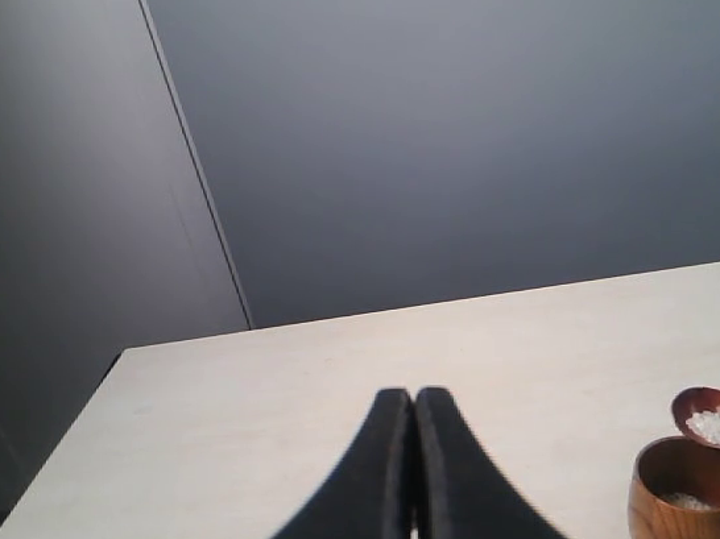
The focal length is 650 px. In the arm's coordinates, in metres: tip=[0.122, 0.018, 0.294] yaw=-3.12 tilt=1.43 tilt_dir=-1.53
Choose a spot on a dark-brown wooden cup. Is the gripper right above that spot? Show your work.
Dark-brown wooden cup: pixel (687, 511)
Spot straight below the gripper: below the image
Gap right in the image ≈ 0.131 m
Gap up in the image ≈ 0.175 m
Image right, in the arm's axes = (cos(yaw), sin(yaw)) = (cos(-3.12), sin(-3.12)) = (-1.000, -0.022)
Image up, in the arm's axes = (-sin(yaw), cos(yaw)) = (0.022, -1.000)
Move = gap right × image right + gap up × image up = 0.131 × (-1.000, -0.022) + 0.175 × (0.022, -1.000) = (-0.127, -0.178) m
New position = tip + move = (0.122, 0.018) + (-0.127, -0.178) = (-0.005, -0.160) m
Distance to move = √((-0.127)² + (-0.178)²) = 0.219 m
Lined up (within 0.02 m)? 0.219 ≥ 0.02, so no
